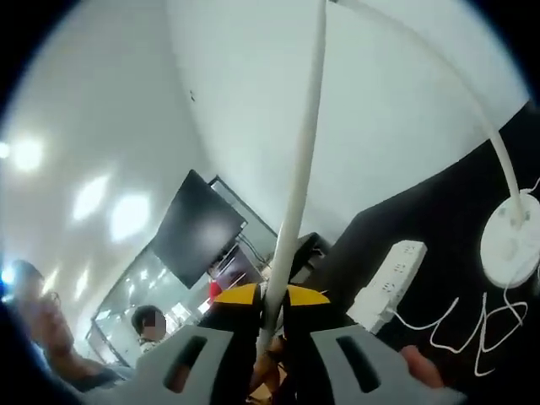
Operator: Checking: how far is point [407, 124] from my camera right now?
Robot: Roughly 15.1 inches
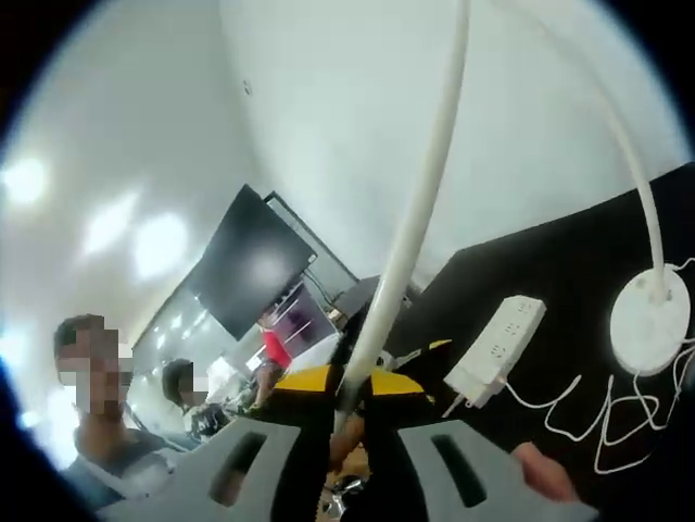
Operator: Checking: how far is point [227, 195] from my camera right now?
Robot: Roughly 83.8 inches
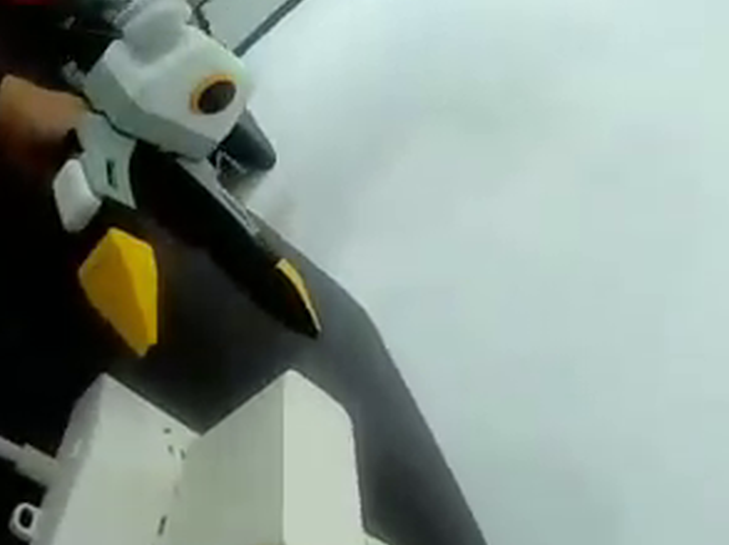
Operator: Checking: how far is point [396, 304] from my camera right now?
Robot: Roughly 32.8 inches
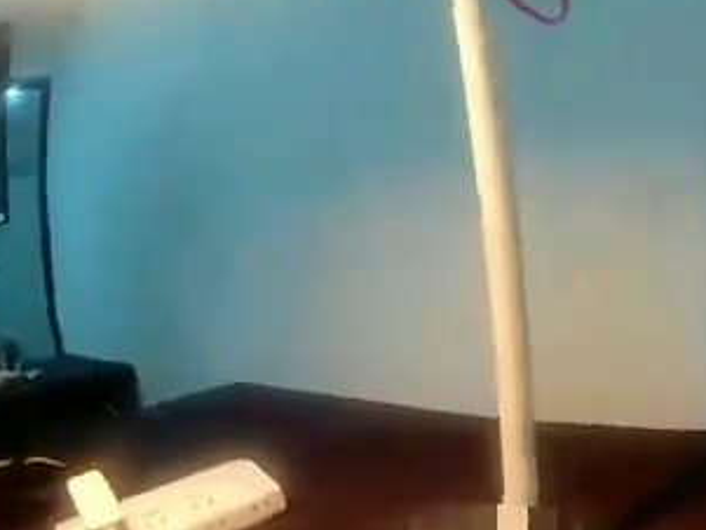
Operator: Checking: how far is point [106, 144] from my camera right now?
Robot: Roughly 60.3 inches
